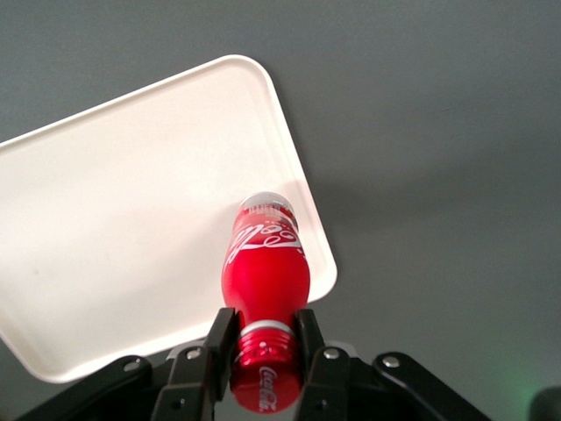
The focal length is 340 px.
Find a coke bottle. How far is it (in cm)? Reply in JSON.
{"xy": [265, 281], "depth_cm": 16.1}
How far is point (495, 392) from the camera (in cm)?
44.8
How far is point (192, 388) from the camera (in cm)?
8.5
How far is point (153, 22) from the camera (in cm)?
29.0
